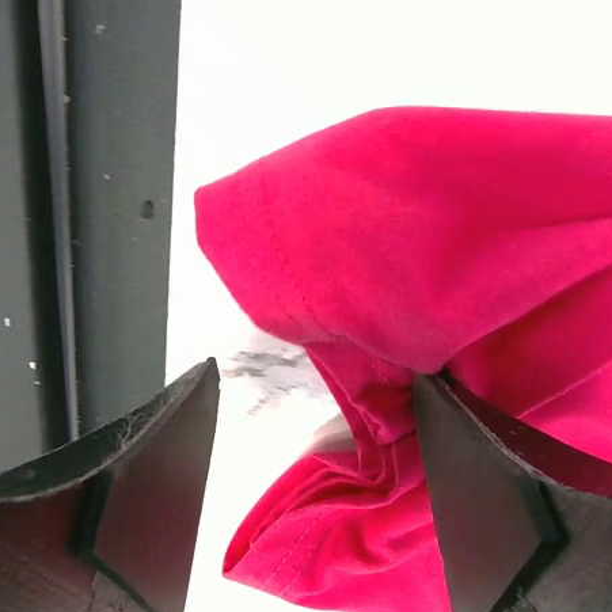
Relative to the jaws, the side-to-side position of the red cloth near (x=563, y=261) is 5.9 cm right.
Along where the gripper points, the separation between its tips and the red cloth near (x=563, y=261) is 0.7 cm.
